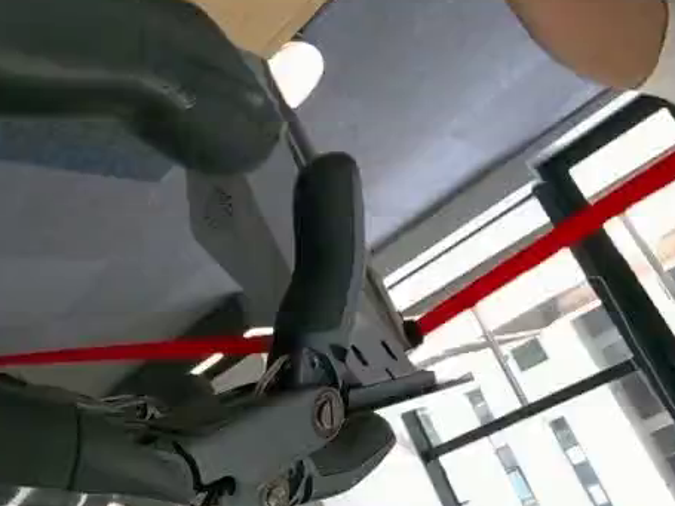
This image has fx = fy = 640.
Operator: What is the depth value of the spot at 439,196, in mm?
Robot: It's 3534 mm away.
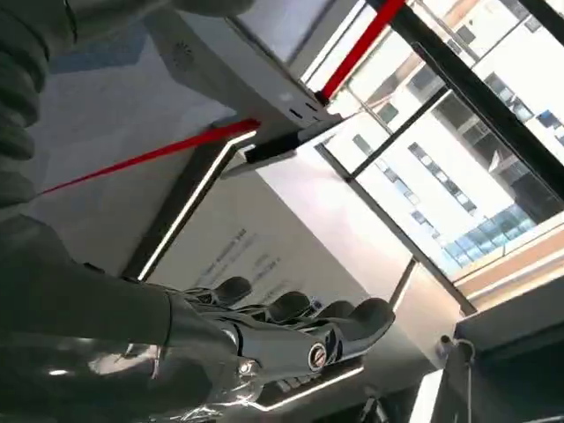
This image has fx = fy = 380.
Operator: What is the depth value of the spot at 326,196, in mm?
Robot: It's 3608 mm away.
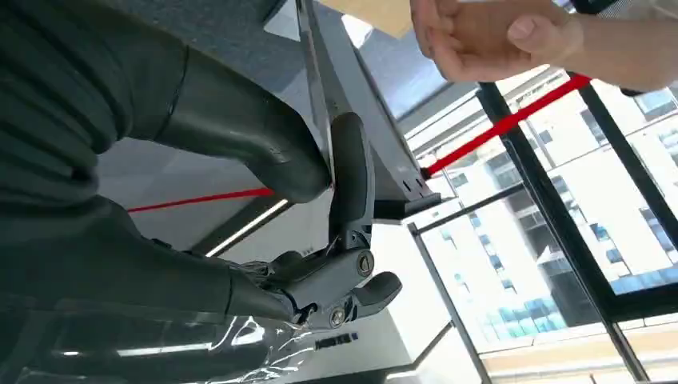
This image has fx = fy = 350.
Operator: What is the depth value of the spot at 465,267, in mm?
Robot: It's 3800 mm away.
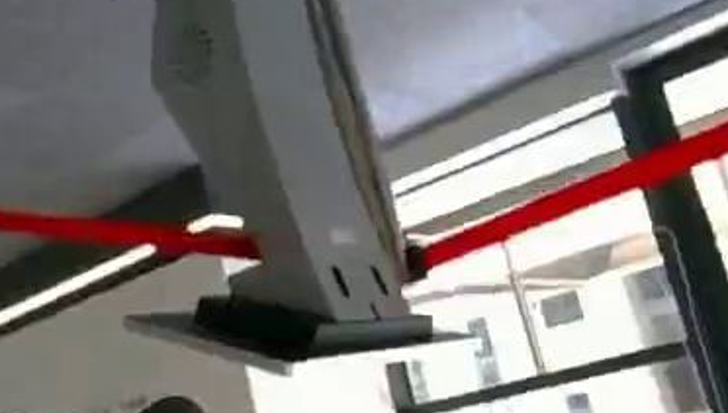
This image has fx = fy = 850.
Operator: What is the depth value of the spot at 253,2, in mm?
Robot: It's 1355 mm away.
